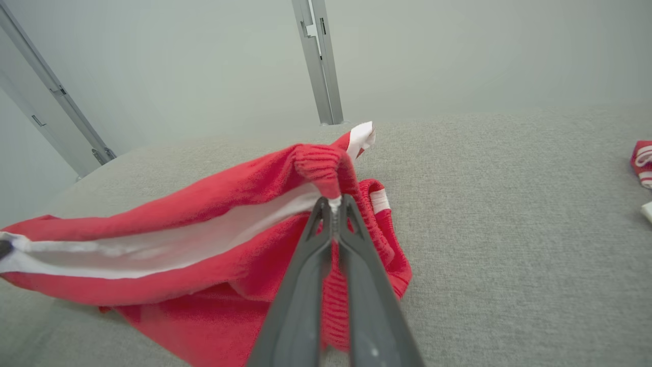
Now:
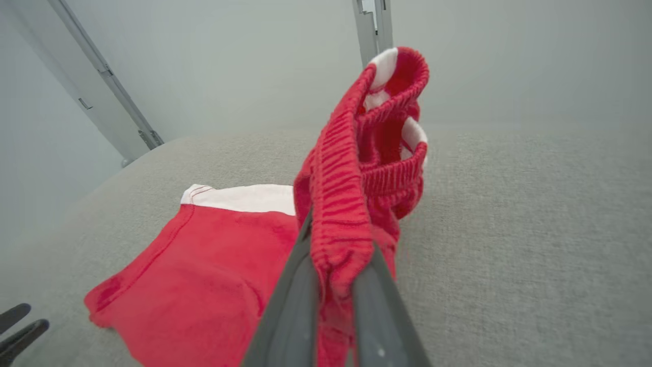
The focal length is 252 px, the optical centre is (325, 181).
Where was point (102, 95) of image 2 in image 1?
[54, 113]
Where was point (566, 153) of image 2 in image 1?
[447, 130]
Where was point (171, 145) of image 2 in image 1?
[134, 152]
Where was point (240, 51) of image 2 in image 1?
[199, 69]
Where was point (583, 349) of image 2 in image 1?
[436, 231]
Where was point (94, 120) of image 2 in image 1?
[47, 136]
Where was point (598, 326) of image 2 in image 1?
[446, 219]
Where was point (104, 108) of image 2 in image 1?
[56, 126]
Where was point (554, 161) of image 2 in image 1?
[438, 136]
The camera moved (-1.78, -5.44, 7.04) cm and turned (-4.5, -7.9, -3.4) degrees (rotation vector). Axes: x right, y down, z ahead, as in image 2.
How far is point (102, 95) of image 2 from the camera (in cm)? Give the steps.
Match in image 1: (54, 113)
Lens distortion: too large to triangulate
Depth ≈ 91.6 cm
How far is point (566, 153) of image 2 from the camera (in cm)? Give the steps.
Match in image 1: (447, 130)
Lens distortion: too large to triangulate
Depth ≈ 22.8 cm
